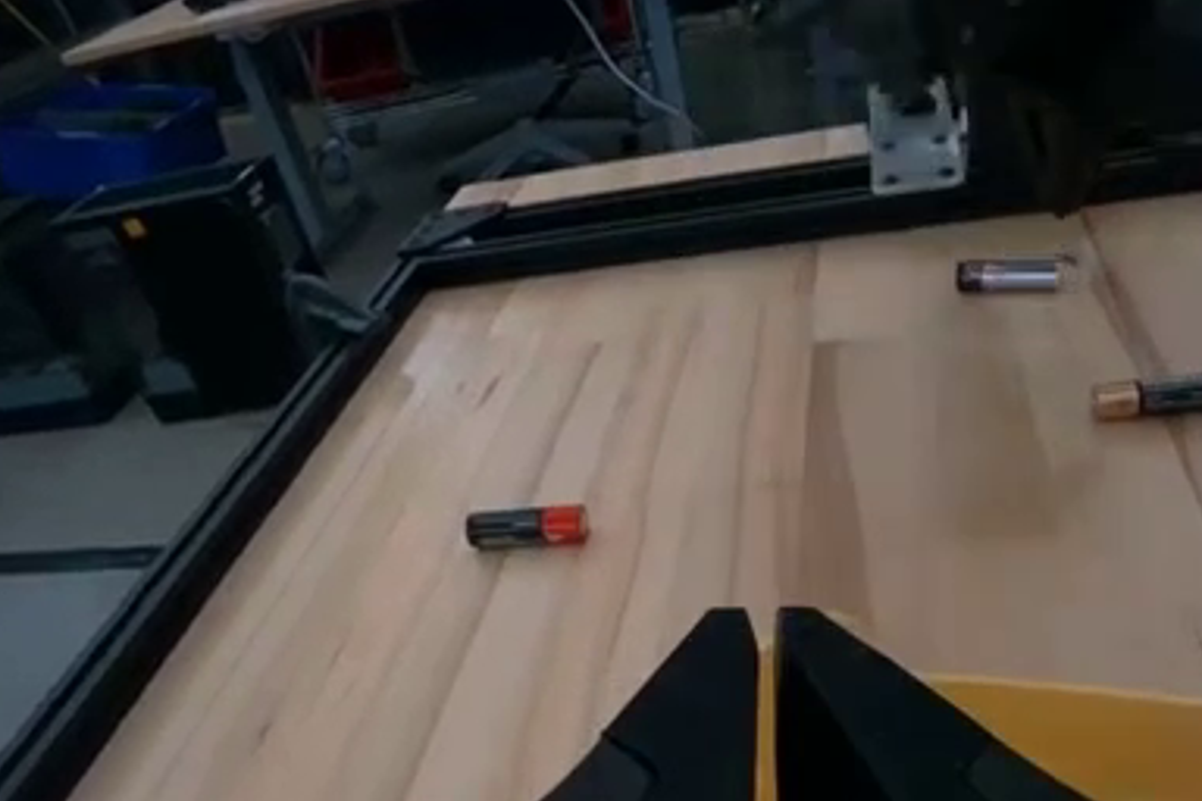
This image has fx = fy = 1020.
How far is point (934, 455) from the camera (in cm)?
40.4
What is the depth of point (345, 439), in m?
0.515
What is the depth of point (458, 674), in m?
0.361
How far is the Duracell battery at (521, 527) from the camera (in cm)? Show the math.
Actual size: about 5.0 cm
Opposite edges: (467, 532), (586, 523)
Apparent size = sqrt((586 - 467)^2 + (532 - 523)^2) = 119 px
Depth = focal length * actual size / apparent size = 1020 * 5.0 / 119 = 42.9 cm
